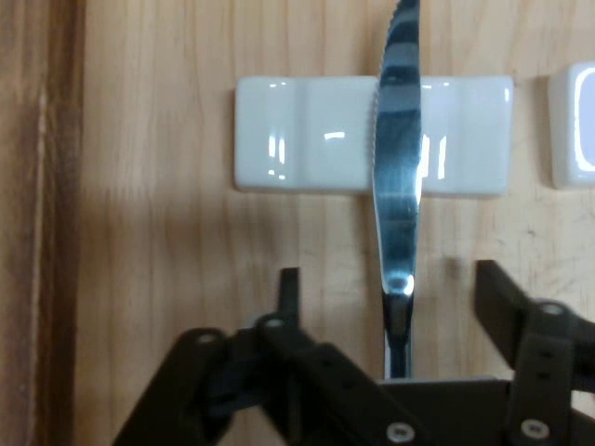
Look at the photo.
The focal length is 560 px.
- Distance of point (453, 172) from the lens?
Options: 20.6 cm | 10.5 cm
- 20.6 cm
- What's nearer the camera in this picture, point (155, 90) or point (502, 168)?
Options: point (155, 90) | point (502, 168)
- point (502, 168)
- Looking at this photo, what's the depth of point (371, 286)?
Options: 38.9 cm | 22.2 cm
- 22.2 cm
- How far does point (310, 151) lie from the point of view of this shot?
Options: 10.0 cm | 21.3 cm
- 21.3 cm
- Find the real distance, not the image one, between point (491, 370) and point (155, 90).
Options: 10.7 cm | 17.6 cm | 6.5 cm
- 17.6 cm
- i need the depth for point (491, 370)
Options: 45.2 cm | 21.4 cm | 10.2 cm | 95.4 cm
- 21.4 cm
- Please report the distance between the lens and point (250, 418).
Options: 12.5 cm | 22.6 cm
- 22.6 cm
